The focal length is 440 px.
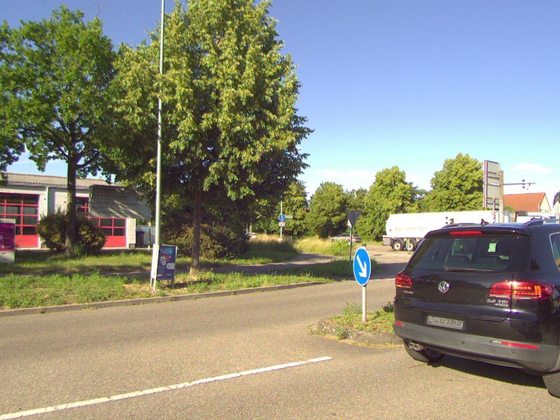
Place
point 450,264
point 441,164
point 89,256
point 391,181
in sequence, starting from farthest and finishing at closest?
1. point 391,181
2. point 441,164
3. point 89,256
4. point 450,264

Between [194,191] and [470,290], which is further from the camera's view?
[194,191]

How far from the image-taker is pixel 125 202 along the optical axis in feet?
73.2

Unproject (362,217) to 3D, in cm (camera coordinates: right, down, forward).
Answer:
(1440, 136, 7937)

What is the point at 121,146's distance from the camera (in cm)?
1209

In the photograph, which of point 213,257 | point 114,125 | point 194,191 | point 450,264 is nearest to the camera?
point 450,264

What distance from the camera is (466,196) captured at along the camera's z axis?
63052mm

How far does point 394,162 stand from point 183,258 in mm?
58732

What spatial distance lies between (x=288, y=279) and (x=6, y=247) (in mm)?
10761

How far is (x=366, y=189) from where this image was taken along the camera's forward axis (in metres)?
81.5

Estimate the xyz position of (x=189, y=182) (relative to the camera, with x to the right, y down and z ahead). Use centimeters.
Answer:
(-278, -81, 1330)

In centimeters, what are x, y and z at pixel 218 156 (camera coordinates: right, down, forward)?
(-188, -154, 1320)

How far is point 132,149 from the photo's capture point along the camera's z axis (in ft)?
39.9

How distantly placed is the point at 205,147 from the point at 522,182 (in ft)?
111

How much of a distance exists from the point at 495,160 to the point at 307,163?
26858 millimetres

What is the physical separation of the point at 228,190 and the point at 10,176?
22126 mm

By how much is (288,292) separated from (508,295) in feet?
26.3

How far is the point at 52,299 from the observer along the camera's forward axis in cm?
917

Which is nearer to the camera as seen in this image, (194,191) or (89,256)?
(194,191)

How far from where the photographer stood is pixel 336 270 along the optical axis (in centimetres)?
1922

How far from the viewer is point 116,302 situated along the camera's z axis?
978cm

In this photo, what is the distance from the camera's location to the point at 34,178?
94.8ft

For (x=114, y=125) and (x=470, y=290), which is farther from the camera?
(x=114, y=125)
